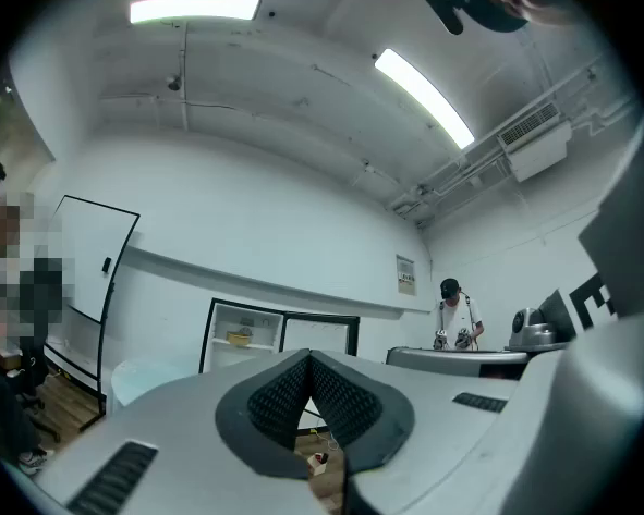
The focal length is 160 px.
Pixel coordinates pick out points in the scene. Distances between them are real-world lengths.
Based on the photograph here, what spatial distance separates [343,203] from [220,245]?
1563 mm

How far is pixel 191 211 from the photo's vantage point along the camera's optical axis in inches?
47.68

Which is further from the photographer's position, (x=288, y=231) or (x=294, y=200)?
(x=294, y=200)

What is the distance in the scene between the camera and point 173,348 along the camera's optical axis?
92.3 cm

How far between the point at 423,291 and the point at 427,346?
897mm

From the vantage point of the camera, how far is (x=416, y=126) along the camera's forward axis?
1539 millimetres

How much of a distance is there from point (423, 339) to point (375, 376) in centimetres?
287.0

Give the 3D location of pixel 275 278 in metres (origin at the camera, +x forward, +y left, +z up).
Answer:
(1.396, 0.410, -0.181)

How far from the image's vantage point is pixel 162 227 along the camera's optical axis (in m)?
1.05

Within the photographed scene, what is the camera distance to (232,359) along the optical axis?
84.1 cm

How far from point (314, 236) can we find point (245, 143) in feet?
4.97

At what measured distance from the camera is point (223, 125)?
1491mm

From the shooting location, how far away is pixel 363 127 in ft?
5.51

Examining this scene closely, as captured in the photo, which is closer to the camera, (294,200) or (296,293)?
(296,293)

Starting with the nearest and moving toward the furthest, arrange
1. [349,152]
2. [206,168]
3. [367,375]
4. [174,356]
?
[367,375] → [174,356] → [206,168] → [349,152]

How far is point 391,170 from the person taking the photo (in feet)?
6.99

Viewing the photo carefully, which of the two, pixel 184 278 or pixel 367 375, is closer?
pixel 367 375

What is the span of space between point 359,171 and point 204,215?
1870mm

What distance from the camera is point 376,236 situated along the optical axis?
7.228ft

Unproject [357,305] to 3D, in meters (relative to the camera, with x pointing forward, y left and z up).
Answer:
(1.829, -0.417, -0.550)

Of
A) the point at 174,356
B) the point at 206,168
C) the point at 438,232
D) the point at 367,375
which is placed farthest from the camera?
the point at 438,232

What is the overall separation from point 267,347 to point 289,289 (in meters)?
0.67

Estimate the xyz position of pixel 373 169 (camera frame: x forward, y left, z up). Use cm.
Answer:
(185.7, -63.1, 108.1)
